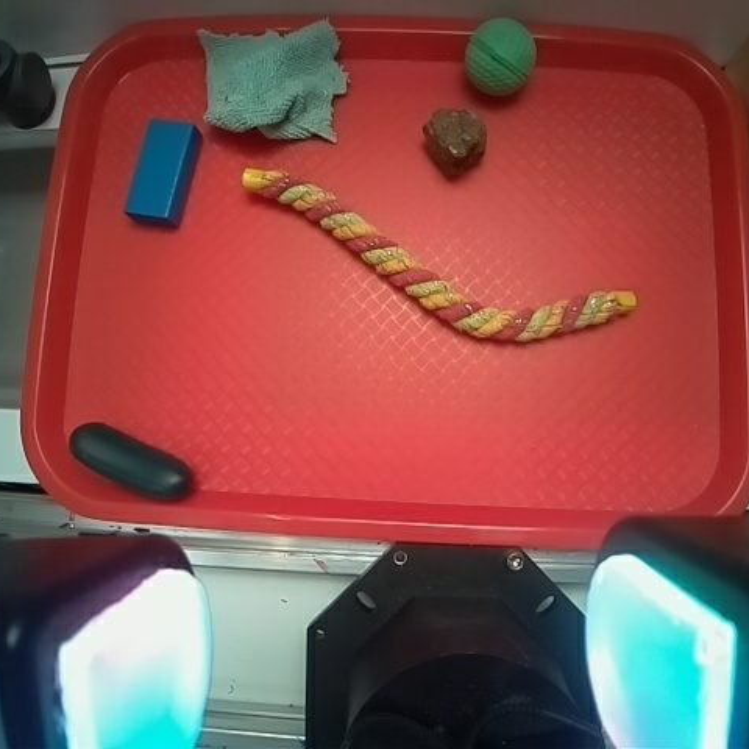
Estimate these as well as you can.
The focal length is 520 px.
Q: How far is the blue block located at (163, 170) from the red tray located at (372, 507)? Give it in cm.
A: Estimated: 25.2 centimetres.
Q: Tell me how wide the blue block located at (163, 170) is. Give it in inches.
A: Looks like 1.4 inches.
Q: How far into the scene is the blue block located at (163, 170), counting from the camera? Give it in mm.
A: Its depth is about 325 millimetres.
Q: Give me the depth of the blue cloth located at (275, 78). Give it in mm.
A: 327 millimetres or so.
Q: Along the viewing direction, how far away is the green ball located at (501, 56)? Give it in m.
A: Approximately 0.309 metres.
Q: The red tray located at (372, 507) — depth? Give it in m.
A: Estimated at 0.311 metres.
